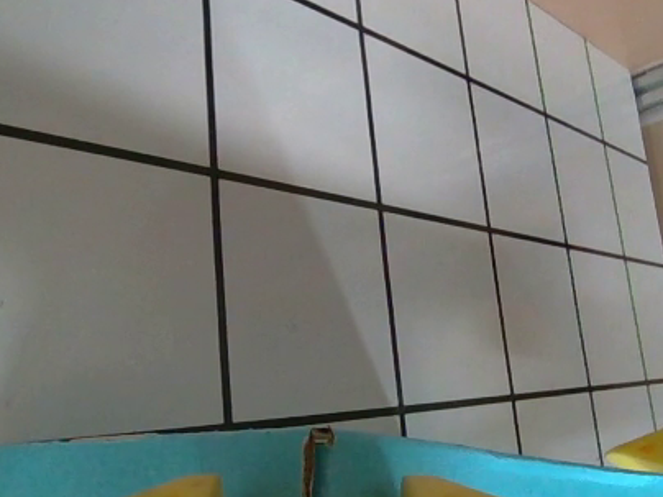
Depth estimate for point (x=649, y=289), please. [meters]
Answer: 0.563
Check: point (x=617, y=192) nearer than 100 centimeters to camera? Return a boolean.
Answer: True
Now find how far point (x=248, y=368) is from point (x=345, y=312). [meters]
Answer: 0.062
